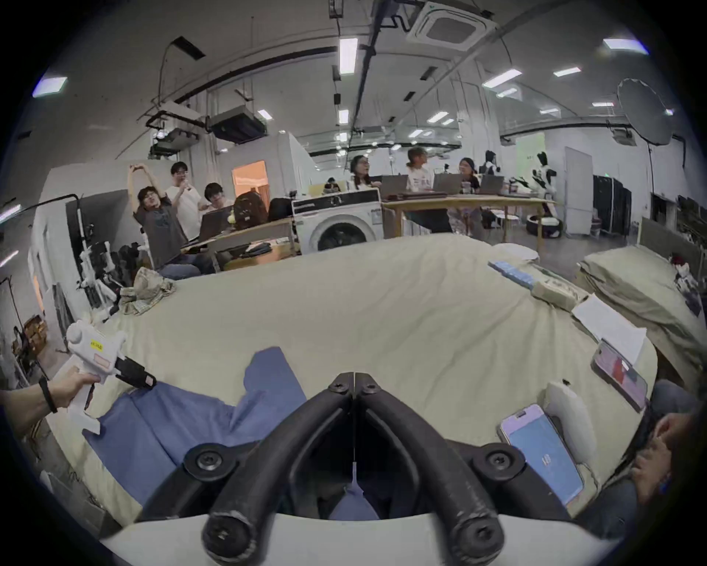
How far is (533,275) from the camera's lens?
47.5cm

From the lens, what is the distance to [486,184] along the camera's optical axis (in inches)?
65.07

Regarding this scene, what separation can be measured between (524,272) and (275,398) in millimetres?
707

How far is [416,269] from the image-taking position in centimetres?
62.9

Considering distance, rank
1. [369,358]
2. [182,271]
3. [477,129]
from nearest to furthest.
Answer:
[369,358], [182,271], [477,129]

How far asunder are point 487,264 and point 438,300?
0.304 meters

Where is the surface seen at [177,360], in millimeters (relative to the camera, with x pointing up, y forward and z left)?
(-181, 357, 415)

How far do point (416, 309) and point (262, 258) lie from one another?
1.621m

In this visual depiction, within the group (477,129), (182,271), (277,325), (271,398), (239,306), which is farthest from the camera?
(477,129)

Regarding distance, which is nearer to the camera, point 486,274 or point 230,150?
point 486,274

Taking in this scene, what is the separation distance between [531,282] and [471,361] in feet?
1.207

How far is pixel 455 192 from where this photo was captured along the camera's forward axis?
5.390 ft

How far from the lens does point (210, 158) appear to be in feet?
14.466

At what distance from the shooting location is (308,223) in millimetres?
1351

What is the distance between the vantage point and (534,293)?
0.395 m

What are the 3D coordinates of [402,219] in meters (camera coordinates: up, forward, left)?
(0.453, 1.413, -0.346)

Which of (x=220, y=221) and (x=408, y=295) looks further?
(x=220, y=221)

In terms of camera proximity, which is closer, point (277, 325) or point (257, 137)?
point (277, 325)

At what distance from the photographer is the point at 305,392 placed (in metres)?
0.282

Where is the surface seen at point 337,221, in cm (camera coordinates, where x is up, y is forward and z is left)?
(41.5, 136.3, 10.5)

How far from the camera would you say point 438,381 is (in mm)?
263

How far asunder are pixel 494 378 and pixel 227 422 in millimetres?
392

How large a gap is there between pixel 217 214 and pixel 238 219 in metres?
0.328
